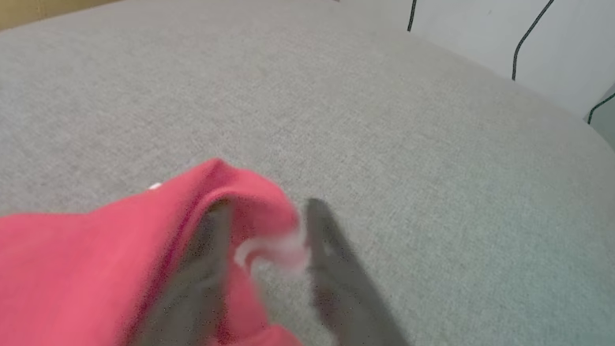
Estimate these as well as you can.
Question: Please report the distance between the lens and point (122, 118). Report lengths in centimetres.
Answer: I'd say 20.1cm.

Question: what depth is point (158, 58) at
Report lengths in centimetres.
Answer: The camera is 26.4cm from point (158, 58).

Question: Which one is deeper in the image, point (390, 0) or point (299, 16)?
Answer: The farther one is point (390, 0).

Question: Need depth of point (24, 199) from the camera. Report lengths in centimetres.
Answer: The depth is 14.5cm.

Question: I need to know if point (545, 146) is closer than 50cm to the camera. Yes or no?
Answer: Yes.

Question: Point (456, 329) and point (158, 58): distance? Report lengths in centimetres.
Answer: Looks like 24.5cm.

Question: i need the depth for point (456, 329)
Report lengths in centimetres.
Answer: Roughly 17.7cm.

